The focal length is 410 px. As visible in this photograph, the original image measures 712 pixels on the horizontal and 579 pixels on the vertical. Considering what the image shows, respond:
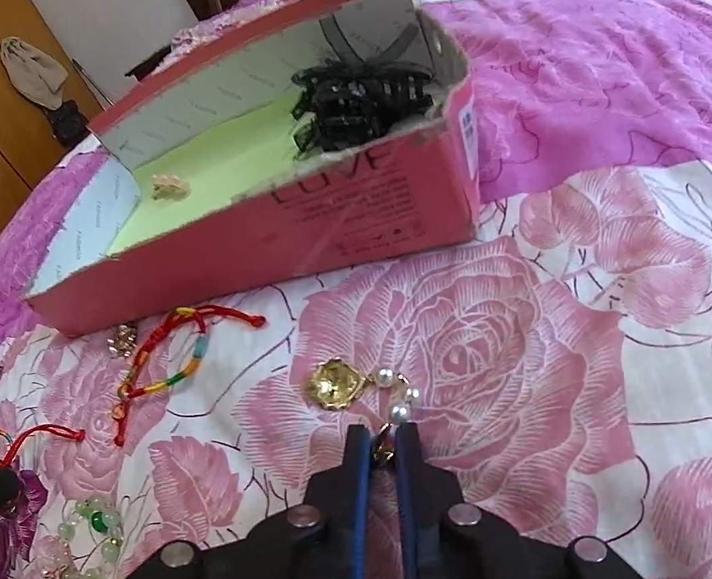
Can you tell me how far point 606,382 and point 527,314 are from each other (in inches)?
1.38

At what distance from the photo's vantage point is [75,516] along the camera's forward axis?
13.8 centimetres

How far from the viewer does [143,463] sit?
0.477 feet

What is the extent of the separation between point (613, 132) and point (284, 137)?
205 millimetres

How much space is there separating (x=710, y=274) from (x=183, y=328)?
0.721ft

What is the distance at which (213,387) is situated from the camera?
0.153 meters

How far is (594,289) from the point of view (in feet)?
0.390

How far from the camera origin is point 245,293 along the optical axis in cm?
17.9

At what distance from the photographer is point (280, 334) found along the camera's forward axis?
15.6 centimetres

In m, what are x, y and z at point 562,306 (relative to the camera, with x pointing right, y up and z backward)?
(0.066, -0.004, -0.120)

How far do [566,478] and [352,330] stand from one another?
8.8cm

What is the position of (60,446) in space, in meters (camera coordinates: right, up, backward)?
(-0.166, -0.080, -0.172)

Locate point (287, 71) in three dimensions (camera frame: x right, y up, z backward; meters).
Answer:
(-0.048, 0.150, -0.252)

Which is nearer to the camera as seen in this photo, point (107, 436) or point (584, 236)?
point (584, 236)

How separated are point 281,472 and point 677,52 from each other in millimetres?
365

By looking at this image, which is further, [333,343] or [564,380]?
[333,343]

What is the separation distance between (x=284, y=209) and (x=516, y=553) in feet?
0.407

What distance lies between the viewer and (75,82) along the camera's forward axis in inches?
70.27

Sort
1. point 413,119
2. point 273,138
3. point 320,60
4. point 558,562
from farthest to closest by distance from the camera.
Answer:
point 273,138 > point 320,60 > point 413,119 > point 558,562

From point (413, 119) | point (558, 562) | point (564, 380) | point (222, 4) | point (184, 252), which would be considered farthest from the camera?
point (222, 4)

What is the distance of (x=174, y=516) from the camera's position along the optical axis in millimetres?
121

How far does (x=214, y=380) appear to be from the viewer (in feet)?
0.506

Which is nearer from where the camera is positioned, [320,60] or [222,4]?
[320,60]
